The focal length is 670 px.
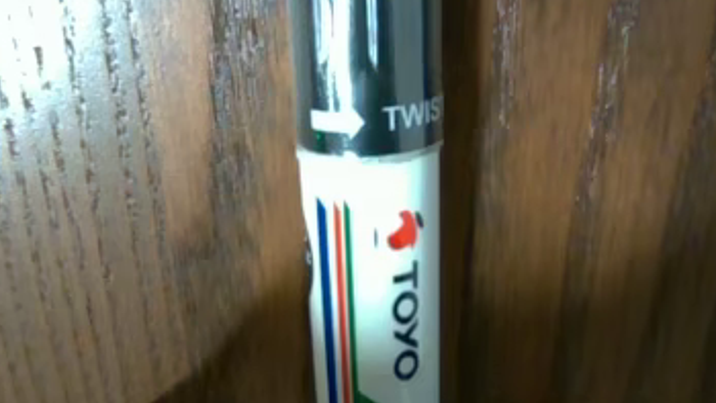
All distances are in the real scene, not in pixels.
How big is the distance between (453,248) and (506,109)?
0.060 ft

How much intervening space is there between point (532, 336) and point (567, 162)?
2.4 centimetres

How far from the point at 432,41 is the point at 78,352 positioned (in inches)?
2.50

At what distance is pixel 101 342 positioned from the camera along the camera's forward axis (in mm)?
89

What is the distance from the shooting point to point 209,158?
8.0 cm

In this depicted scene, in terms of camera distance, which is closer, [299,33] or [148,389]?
[299,33]

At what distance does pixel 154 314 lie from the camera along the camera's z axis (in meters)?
0.087

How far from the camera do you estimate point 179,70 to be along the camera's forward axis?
0.077 meters

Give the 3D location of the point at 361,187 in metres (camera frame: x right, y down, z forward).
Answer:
(0.000, -0.001, 0.065)

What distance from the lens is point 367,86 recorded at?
0.204 feet

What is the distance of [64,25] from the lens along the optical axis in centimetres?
7.5

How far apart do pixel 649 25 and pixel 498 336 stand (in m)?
0.042

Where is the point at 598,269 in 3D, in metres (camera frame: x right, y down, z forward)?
(0.030, 0.009, 0.085)

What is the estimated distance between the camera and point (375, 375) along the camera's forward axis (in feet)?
0.237

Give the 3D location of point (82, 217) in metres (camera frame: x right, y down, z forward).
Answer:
(-0.035, 0.002, 0.083)

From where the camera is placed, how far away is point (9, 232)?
8.3 cm

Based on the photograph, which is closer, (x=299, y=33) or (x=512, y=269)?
(x=299, y=33)

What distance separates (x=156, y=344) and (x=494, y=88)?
0.181 feet

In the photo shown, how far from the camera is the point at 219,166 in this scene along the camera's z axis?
0.081 m
